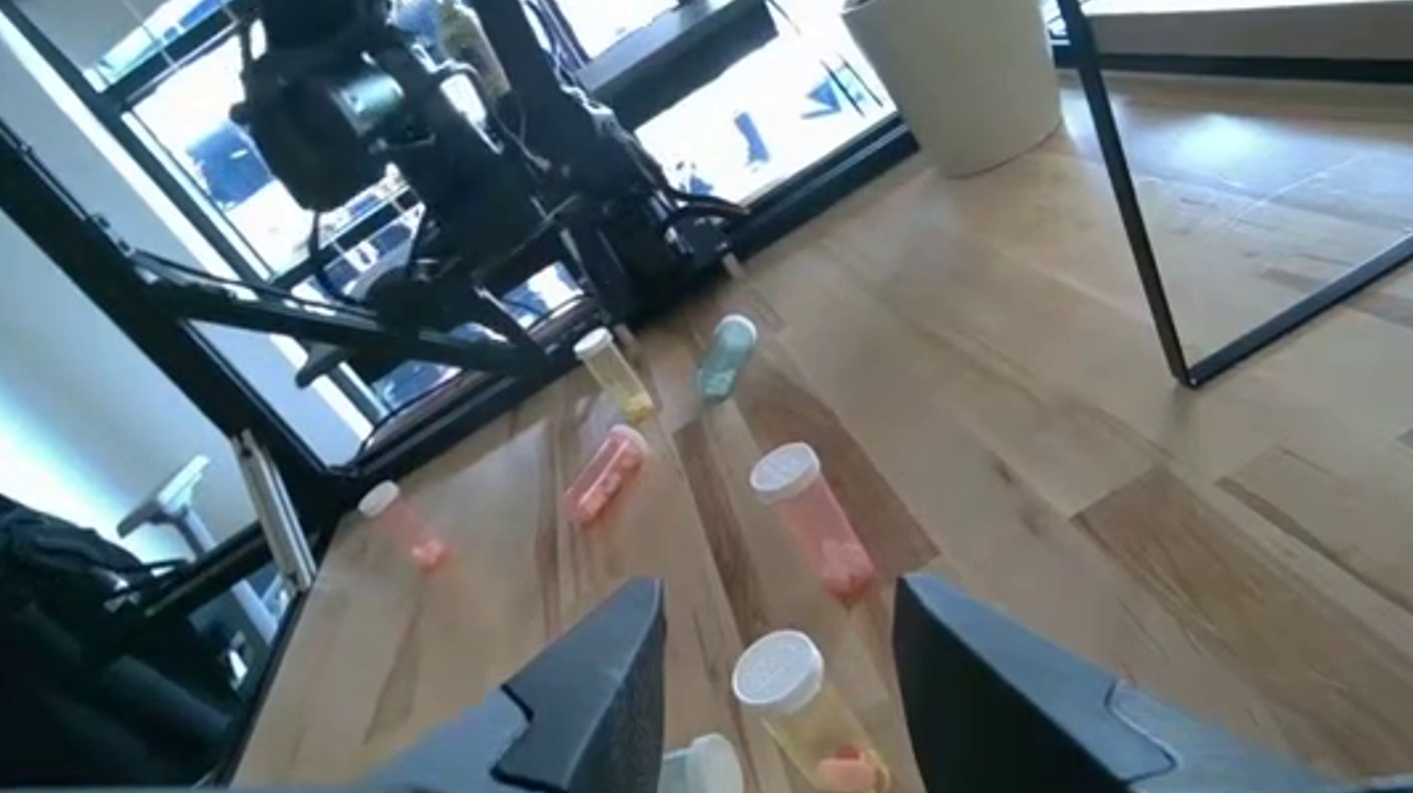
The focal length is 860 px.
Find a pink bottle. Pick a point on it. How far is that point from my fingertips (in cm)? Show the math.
Where the fingertips would meet: at (796, 610), depth ~ 10.9 cm
Pink bottle: at (791, 486), depth ~ 32.2 cm
Ahead = object depth - fingertip depth = 32.2 - 10.9 = 21.3 cm
Right of the fingertips ~ 1.9 cm
Down from the fingertips ~ -1.0 cm
Straight-line distance = sqrt(ahead**2 + right**2 + down**2) = sqrt(21.3**2 + 1.9**2 + (-1.0)**2) = 21.4 cm
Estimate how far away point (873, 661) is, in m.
0.32
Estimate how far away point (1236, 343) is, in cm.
34.5
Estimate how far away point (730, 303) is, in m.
0.69
